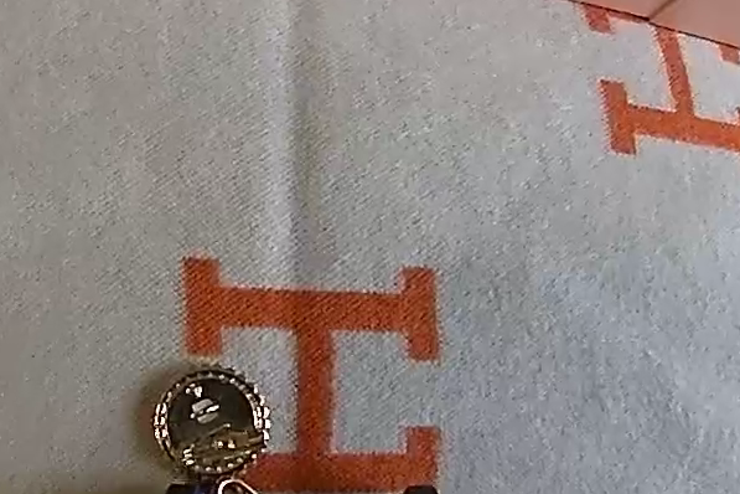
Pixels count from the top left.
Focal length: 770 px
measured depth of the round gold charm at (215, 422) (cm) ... 12.2
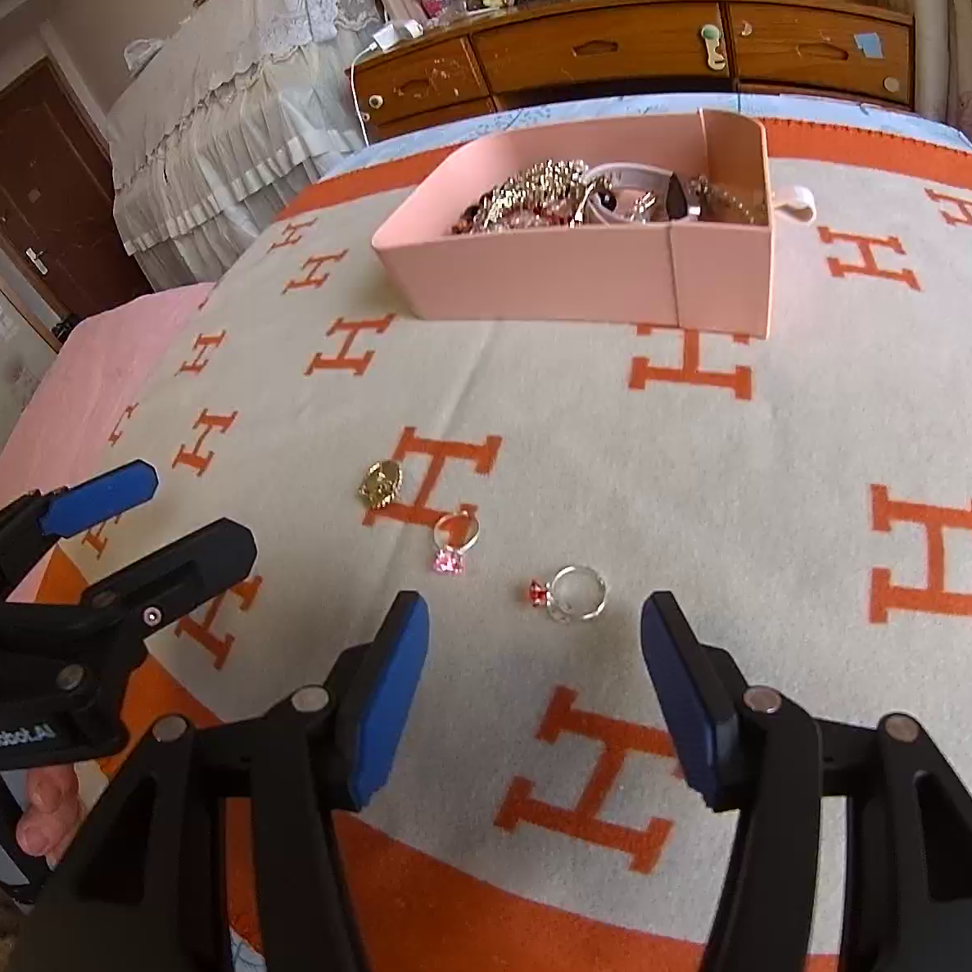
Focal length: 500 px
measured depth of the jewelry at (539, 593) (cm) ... 14.1
